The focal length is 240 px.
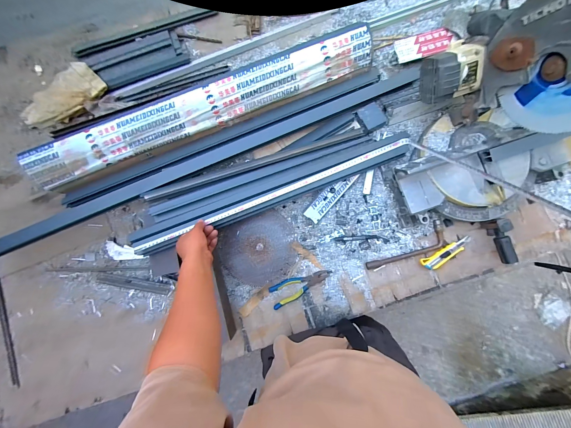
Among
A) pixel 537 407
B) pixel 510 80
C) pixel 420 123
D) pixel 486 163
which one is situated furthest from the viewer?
pixel 537 407

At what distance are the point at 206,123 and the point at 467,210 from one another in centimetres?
79.8

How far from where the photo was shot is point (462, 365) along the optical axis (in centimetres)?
135.9

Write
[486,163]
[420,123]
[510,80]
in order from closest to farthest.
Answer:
1. [510,80]
2. [486,163]
3. [420,123]

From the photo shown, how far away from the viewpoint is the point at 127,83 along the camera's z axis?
0.79 metres

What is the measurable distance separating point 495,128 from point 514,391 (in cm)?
149.6

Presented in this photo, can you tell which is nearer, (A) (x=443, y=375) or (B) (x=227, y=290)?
(B) (x=227, y=290)

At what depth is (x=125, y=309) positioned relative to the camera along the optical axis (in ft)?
2.46

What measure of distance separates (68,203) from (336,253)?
82.5 centimetres

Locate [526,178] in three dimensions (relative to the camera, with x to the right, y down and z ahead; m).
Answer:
(0.684, -0.099, 0.682)

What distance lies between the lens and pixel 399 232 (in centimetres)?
74.0

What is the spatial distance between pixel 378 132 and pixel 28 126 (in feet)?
3.75

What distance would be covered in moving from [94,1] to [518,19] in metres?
2.16

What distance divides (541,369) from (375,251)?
58.94 inches

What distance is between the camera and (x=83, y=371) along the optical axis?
2.405ft

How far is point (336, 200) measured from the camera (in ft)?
2.48

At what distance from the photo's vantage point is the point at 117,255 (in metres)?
0.75

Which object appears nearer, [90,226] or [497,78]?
[497,78]

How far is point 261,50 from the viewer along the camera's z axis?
31.53 inches

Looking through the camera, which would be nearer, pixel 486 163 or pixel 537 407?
pixel 486 163

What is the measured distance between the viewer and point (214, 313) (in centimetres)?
44.9

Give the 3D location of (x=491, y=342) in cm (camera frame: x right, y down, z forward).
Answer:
(116.2, 72.7, 135.5)

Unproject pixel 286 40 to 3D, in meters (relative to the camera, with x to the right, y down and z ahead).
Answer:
(0.005, -0.580, 0.800)
